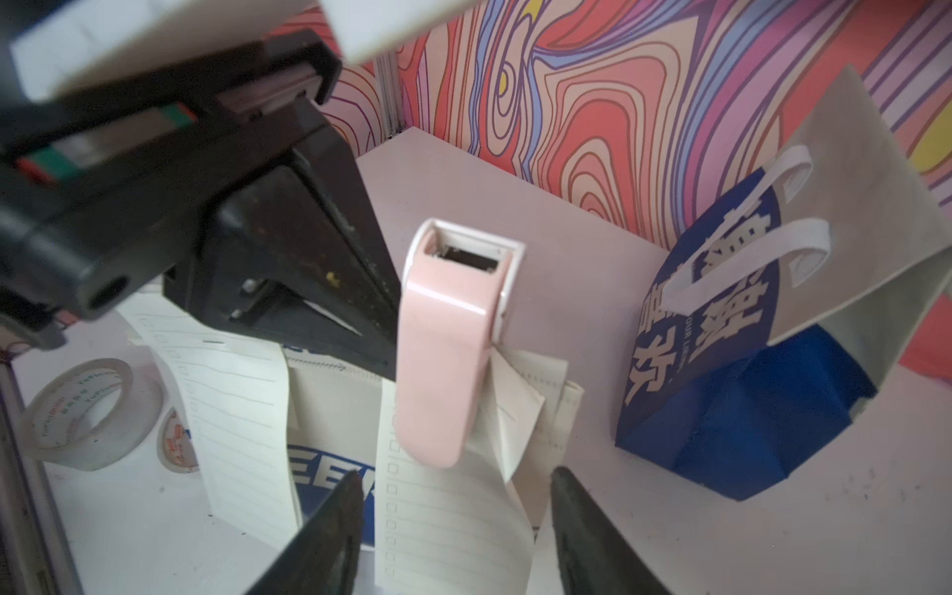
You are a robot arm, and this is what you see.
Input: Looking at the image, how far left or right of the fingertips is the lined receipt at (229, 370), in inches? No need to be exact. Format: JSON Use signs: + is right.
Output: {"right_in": -4}
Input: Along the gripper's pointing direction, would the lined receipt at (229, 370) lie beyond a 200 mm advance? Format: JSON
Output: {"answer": false}
